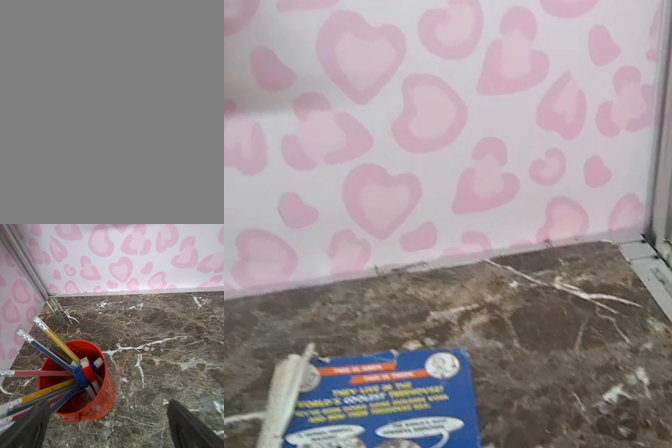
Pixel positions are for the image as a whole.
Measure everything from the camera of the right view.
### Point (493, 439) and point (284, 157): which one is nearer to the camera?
point (493, 439)

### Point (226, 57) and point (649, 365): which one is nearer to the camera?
point (649, 365)

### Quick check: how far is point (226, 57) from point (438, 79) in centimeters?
17.5 cm

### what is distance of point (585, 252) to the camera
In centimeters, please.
53.3 cm

